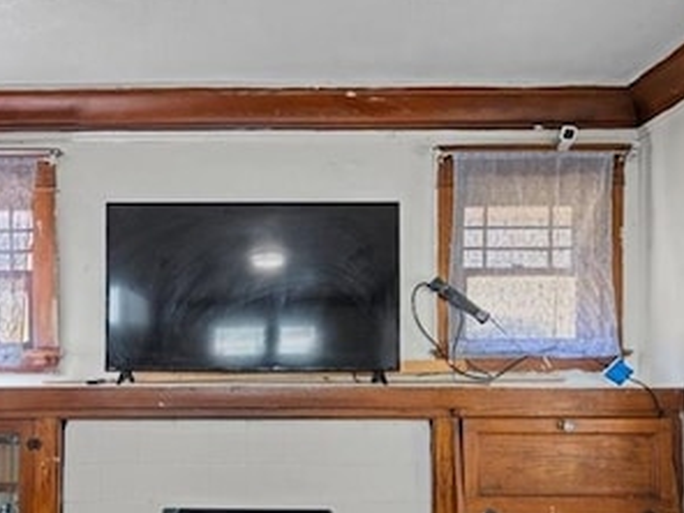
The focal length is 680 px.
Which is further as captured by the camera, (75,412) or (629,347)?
(629,347)

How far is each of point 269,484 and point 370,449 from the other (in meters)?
0.42

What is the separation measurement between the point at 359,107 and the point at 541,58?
0.69 meters

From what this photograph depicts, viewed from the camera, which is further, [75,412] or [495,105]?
[495,105]

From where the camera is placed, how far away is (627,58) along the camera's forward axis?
2738mm

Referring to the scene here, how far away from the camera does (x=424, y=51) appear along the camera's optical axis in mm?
2566

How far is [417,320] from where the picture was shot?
2893 millimetres

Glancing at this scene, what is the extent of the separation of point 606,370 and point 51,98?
252cm

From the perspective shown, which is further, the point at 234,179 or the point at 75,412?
the point at 234,179

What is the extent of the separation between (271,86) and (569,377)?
1710 millimetres

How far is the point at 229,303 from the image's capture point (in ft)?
8.84

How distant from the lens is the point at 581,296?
293 centimetres

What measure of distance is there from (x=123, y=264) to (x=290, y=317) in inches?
28.0

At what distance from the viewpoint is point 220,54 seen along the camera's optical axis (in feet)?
8.19

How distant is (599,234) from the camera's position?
2983 millimetres

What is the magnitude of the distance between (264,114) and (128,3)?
2.71 ft

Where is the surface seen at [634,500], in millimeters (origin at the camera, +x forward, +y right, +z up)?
(2527, 1064, -907)

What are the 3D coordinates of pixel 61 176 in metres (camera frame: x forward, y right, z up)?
(2.82, -1.20, 0.33)

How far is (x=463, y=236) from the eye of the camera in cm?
293

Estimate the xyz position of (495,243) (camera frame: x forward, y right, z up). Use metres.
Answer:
(2.94, 0.62, 0.04)

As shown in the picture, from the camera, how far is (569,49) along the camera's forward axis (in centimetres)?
263
